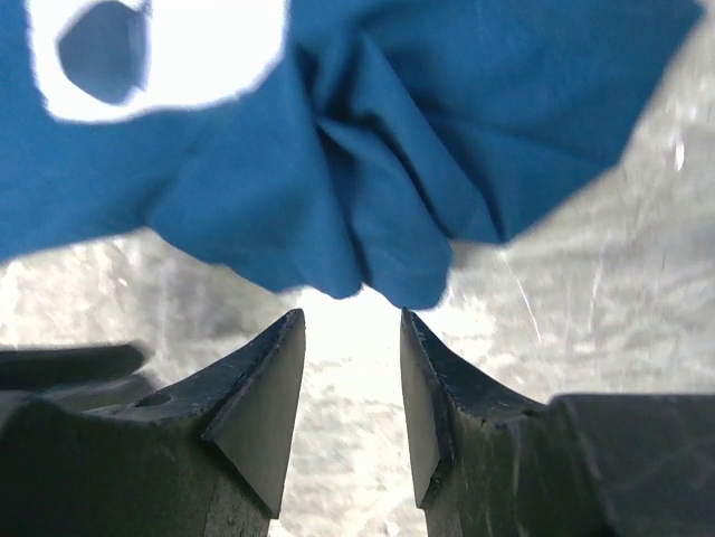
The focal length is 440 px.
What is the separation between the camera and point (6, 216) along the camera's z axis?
1.045ft

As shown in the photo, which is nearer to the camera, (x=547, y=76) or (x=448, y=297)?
(x=547, y=76)

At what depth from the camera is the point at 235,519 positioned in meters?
0.08

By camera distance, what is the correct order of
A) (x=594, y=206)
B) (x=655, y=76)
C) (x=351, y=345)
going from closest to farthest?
(x=655, y=76)
(x=594, y=206)
(x=351, y=345)

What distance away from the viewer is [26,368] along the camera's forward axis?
21.5 cm

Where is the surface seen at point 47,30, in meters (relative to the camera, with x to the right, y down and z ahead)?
(-0.196, -0.145, 0.267)

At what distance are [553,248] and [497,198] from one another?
0.140 ft

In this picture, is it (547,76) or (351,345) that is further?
(351,345)

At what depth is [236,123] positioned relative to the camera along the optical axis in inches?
7.38

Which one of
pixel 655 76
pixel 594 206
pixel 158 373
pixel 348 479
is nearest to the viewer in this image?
pixel 655 76

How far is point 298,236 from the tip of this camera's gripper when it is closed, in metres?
0.07

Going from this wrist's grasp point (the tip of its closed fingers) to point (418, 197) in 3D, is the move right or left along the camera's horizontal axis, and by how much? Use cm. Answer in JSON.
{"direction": "right", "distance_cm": 2.6}

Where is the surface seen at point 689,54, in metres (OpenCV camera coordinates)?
(0.129, -0.084, 0.173)

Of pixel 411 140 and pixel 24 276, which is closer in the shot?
pixel 411 140

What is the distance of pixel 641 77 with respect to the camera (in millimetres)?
176

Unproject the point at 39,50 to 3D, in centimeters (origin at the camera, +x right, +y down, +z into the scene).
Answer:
(-20.6, -13.5, 27.3)

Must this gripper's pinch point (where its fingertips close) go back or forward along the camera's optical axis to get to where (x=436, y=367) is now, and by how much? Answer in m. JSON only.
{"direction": "back", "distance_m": 0.055}

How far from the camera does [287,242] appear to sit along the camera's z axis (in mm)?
210

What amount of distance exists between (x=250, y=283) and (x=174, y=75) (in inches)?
4.97

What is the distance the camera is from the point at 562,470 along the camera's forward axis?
0.03 metres

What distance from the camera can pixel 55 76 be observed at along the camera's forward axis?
0.900 ft

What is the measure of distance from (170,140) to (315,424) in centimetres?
19.3

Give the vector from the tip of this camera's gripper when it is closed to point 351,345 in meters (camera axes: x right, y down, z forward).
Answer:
(-0.004, 0.027, 0.107)

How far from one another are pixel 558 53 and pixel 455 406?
0.17m

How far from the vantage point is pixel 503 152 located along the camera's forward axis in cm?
19.1

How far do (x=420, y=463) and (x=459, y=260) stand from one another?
14.1 centimetres

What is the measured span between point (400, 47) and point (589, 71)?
81 mm
